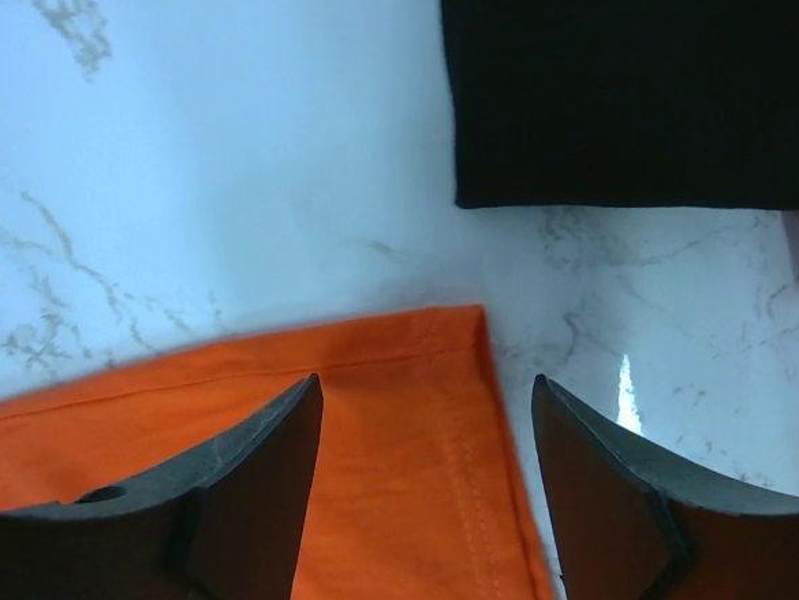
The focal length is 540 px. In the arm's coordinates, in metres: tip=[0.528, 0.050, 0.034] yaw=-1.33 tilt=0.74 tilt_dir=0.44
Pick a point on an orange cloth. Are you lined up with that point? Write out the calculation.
Orange cloth: pixel (421, 548)
Going straight down, the gripper lands at: (432, 381)
Gap right in the picture ≈ -0.005 m
Gap up in the picture ≈ -0.058 m
Picture right, in the arm's axes = (cos(yaw), sin(yaw)) = (cos(-1.33), sin(-1.33)) = (0.238, -0.971)
Picture up, in the arm's axes = (-sin(yaw), cos(yaw)) = (0.971, 0.238)
Move = gap right × picture right + gap up × picture up = -0.005 × (0.238, -0.971) + (-0.058) × (0.971, 0.238) = (-0.058, -0.009) m
Goal = tip + move = (0.528, 0.050) + (-0.058, -0.009) = (0.470, 0.041) m
Distance to move = √((-0.058)² + (-0.009)²) = 0.059 m
Lined up (within 0.02 m)? 0.059 ≥ 0.02, so no
